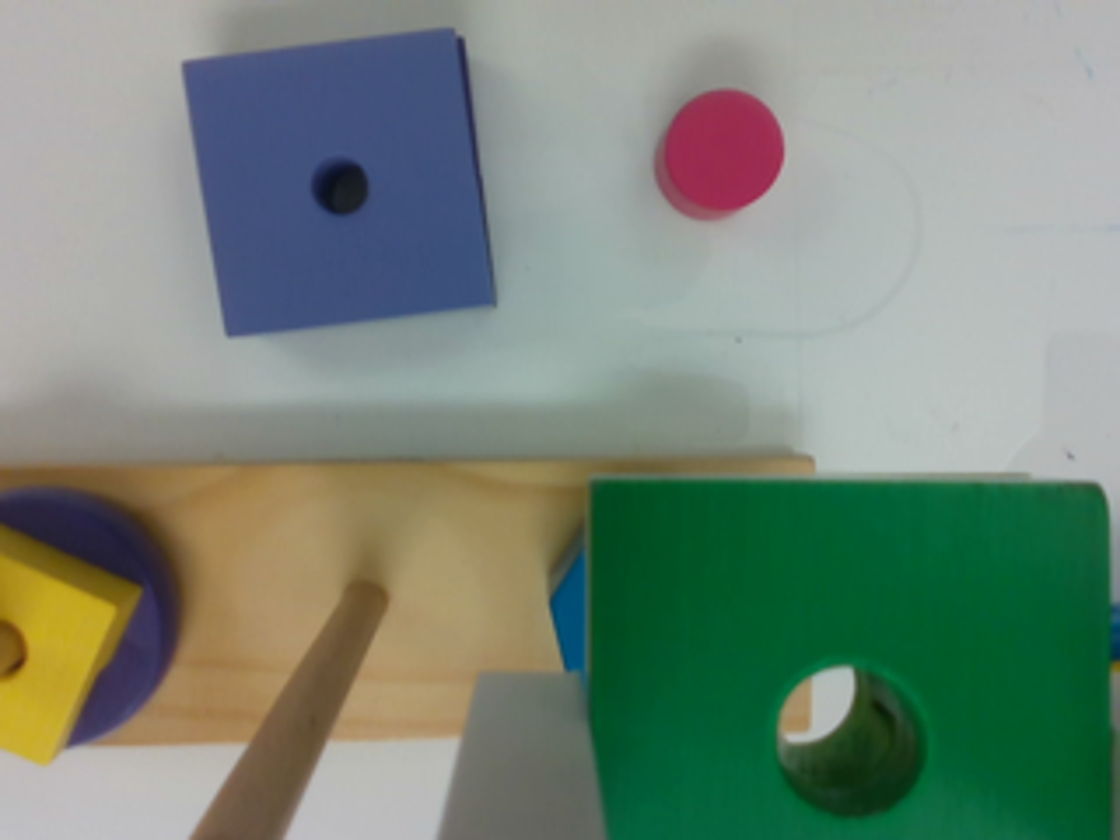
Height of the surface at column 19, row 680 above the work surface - 5.6cm
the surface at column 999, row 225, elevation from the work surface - 0.0cm
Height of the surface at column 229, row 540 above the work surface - 1.8cm
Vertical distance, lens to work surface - 34.5cm
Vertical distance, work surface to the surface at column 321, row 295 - 2.7cm
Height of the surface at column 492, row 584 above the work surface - 1.8cm
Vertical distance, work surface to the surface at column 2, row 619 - 5.6cm
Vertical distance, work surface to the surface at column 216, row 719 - 1.7cm
